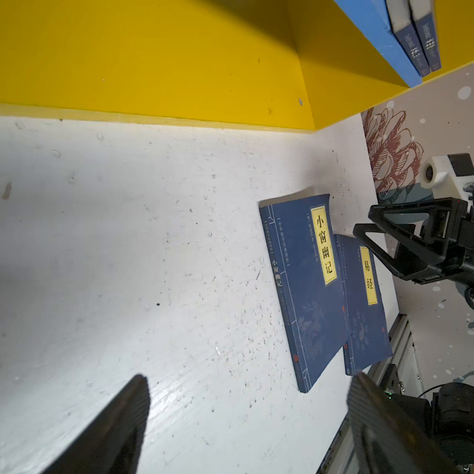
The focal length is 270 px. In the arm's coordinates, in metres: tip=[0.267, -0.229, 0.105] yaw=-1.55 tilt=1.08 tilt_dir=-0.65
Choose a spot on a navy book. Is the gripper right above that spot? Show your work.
Navy book: pixel (295, 221)
Going straight down, the gripper lands at: (119, 363)
Gap right in the image ~ 0.178 m
Gap up in the image ~ 0.122 m
Image right, in the arm's axes = (cos(yaw), sin(yaw)) = (cos(-1.55), sin(-1.55)) = (0.021, -1.000)
Image up, in the arm's axes = (-sin(yaw), cos(yaw)) = (1.000, 0.021)
Move = gap right * image right + gap up * image up = 0.178 * (0.021, -1.000) + 0.122 * (1.000, 0.021) = (0.126, -0.175) m
Goal = tip + move = (0.267, -0.229) + (0.126, -0.175) = (0.393, -0.404) m
Length of the move = sqrt(0.126**2 + (-0.175)**2) = 0.216 m
Lined up (within 0.02 m)? 0.216 >= 0.02, so no
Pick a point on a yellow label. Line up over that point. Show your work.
Yellow label: pixel (325, 244)
Going straight down, the gripper lands at: (119, 363)
Gap right in the image ~ 0.243 m
Gap up in the image ~ 0.109 m
Image right, in the arm's axes = (cos(yaw), sin(yaw)) = (cos(-1.55), sin(-1.55)) = (0.021, -1.000)
Image up, in the arm's axes = (-sin(yaw), cos(yaw)) = (1.000, 0.021)
Move = gap right * image right + gap up * image up = 0.243 * (0.021, -1.000) + 0.109 * (1.000, 0.021) = (0.114, -0.241) m
Goal = tip + move = (0.267, -0.229) + (0.114, -0.241) = (0.381, -0.470) m
Length of the move = sqrt(0.114**2 + (-0.241)**2) = 0.267 m
Lined up already (within 0.02 m)? 0.267 >= 0.02, so no
